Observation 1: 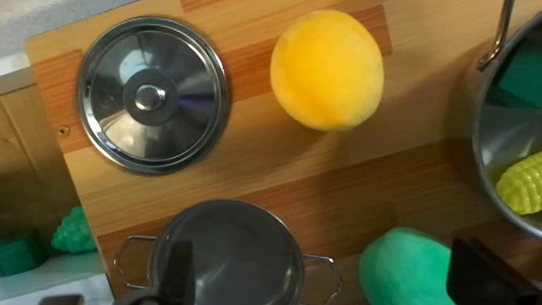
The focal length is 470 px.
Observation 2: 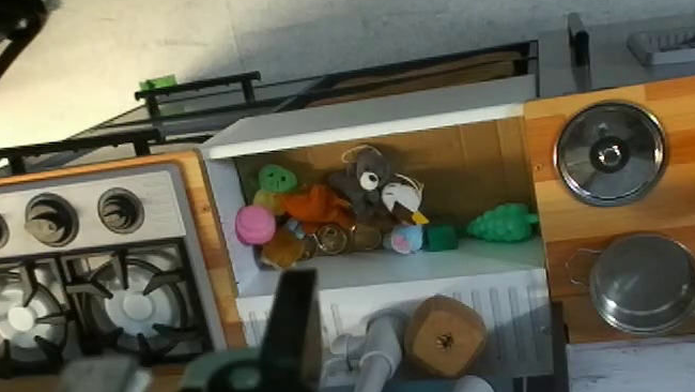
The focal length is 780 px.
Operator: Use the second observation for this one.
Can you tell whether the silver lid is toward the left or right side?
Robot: right
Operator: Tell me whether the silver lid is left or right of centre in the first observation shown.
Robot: left
